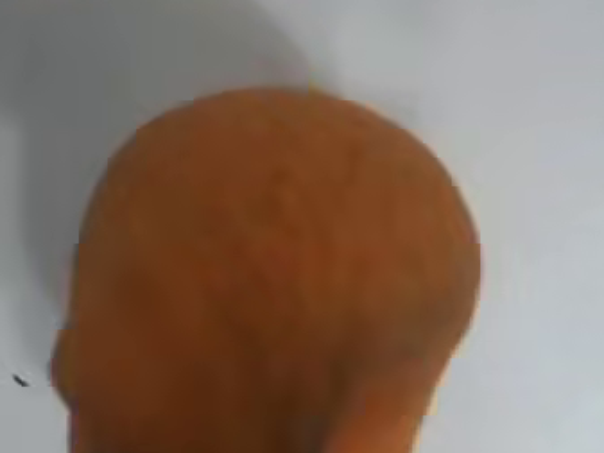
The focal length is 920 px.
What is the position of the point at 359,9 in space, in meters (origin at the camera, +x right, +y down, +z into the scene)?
(0.012, -0.045, 0.194)

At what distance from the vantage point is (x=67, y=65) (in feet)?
0.636

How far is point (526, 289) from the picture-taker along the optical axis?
8.03 inches

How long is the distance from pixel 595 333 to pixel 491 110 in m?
0.053

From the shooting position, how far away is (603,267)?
204 mm

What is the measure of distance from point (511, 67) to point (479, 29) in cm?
1.0

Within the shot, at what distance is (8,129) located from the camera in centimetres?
19.6

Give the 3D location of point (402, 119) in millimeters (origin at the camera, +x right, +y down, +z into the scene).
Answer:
(21, -23, 198)

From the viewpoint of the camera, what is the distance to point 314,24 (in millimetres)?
194

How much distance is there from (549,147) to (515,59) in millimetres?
20

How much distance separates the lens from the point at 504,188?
200mm

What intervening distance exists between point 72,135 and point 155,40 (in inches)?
1.08

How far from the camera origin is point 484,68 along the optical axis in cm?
19.6

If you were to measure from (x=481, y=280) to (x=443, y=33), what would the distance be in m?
0.053

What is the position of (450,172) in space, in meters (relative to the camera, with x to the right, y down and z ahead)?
(0.031, -0.012, 0.200)

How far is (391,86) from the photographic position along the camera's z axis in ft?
0.645

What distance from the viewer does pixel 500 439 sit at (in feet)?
0.686

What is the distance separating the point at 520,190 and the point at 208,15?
0.248 ft
